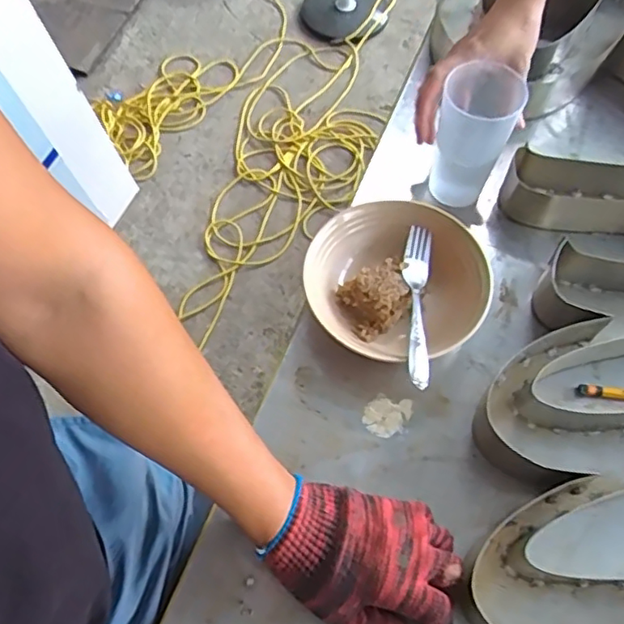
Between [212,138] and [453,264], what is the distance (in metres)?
1.273

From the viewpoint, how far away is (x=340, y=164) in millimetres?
1684

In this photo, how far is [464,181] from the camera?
628mm

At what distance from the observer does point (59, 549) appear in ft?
1.140

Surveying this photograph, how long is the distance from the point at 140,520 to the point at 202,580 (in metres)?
0.069

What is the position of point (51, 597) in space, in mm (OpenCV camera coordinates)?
(-156, 171, 351)

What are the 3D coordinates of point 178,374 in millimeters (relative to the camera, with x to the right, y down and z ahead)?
(-83, 39, 368)

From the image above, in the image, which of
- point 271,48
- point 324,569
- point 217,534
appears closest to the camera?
point 324,569

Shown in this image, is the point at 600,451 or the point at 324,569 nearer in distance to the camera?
the point at 324,569

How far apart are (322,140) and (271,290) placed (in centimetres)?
49.8

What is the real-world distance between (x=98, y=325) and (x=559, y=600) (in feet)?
1.328

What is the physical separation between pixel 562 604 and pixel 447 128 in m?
0.418

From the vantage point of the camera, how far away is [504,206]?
0.643 metres

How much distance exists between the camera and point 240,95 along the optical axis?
1779mm

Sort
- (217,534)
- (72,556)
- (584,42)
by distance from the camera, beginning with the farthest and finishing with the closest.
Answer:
(584,42) → (217,534) → (72,556)

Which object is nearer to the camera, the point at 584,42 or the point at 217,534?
the point at 217,534

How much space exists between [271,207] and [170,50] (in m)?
0.652

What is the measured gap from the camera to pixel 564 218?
0.615 metres

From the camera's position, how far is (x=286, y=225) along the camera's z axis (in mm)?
1567

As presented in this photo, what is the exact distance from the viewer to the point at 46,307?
1.063ft

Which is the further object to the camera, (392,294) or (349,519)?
(392,294)

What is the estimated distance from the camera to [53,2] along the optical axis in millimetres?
1850

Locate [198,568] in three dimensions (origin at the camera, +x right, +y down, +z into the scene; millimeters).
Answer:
(-91, 207, 473)
